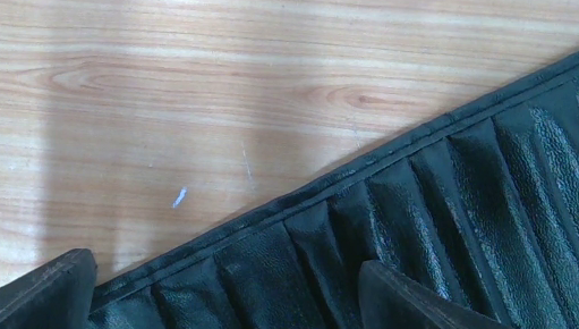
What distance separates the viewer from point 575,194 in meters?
0.16

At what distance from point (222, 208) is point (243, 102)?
1.29 inches

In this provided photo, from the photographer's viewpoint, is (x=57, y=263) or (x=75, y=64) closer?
(x=57, y=263)

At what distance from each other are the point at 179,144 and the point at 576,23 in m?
0.13

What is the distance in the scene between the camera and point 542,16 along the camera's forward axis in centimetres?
16.6

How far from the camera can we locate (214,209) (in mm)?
150

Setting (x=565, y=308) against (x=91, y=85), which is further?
(x=565, y=308)

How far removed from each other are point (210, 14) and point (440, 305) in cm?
10.2

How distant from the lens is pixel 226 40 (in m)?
0.15

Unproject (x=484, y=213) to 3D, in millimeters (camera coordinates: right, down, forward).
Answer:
(60, 16, 159)

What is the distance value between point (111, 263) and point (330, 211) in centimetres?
7.0

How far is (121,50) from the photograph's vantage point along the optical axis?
14.3cm

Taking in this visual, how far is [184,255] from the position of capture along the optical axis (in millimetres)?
147

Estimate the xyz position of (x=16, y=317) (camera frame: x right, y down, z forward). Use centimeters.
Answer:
(-5.3, 2.9, 8.7)

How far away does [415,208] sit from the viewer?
156 millimetres

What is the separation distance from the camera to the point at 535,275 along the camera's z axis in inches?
6.37

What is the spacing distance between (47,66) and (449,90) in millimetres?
123

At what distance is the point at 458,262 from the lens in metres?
0.16

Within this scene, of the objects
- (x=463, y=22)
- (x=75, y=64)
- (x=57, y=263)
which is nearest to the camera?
(x=57, y=263)

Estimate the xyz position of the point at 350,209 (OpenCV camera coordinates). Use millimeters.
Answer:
(18, 14, 153)

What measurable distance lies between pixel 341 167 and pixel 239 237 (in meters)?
0.04

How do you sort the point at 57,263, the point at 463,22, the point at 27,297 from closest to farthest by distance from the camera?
1. the point at 27,297
2. the point at 57,263
3. the point at 463,22

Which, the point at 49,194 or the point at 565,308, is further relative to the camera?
the point at 565,308
